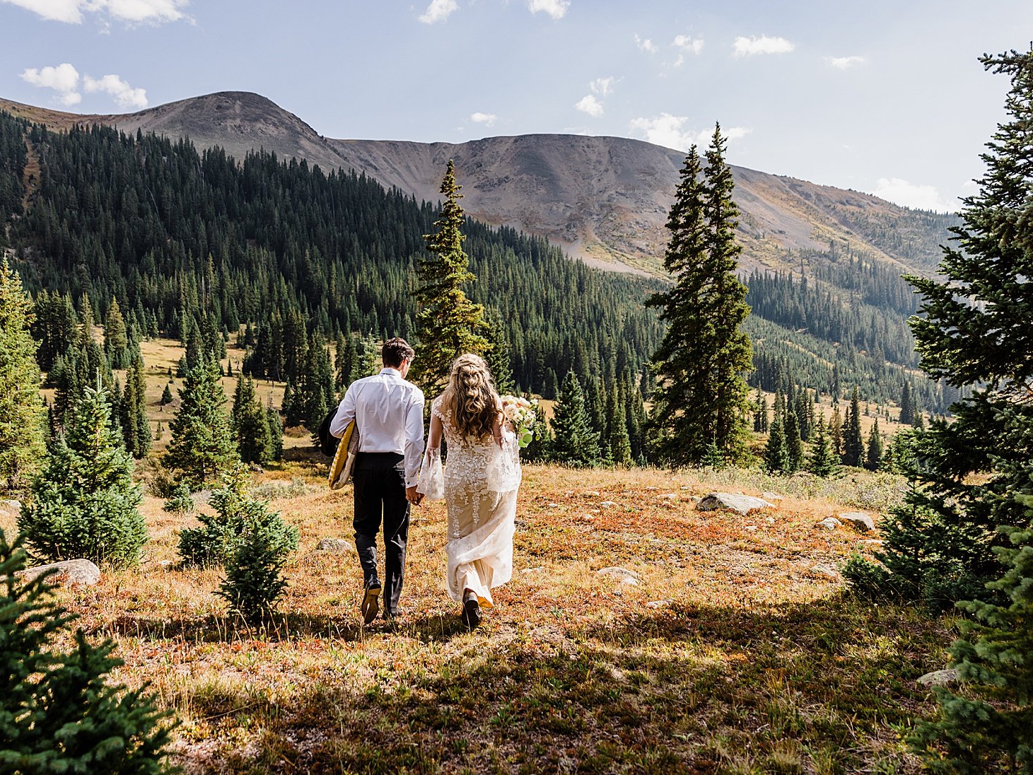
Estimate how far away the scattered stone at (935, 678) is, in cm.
514.8
